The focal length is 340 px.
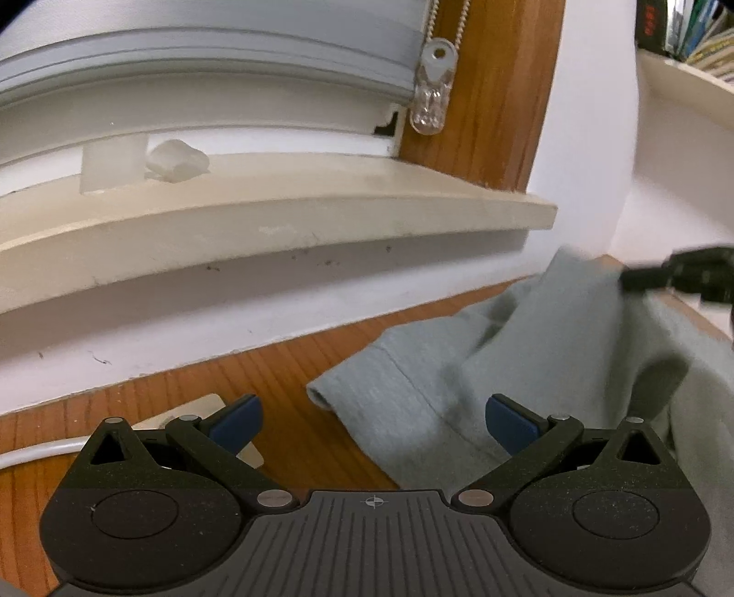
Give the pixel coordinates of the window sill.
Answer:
(285, 215)

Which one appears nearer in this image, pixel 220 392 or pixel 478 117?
pixel 220 392

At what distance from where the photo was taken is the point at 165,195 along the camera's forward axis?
0.402 ft

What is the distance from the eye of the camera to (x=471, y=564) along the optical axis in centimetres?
4.2

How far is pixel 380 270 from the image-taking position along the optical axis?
0.259 metres

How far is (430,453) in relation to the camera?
0.538ft

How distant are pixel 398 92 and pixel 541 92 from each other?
0.135 metres

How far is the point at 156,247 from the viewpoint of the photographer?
11.1 centimetres

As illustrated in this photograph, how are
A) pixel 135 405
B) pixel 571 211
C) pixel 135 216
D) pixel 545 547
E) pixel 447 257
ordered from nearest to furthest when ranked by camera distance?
pixel 545 547, pixel 135 216, pixel 135 405, pixel 447 257, pixel 571 211

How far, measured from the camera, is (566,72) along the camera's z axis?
0.295 meters

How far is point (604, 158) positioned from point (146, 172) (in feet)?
2.110

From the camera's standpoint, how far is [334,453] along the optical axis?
162mm

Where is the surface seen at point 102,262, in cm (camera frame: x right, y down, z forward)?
(-10.3, -1.7, 9.8)

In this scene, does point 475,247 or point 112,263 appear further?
point 475,247

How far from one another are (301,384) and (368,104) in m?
0.249

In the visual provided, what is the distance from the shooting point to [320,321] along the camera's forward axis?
246 millimetres

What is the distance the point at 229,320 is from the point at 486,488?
0.178 m

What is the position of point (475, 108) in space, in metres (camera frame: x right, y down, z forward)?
(0.088, -0.171, 0.245)
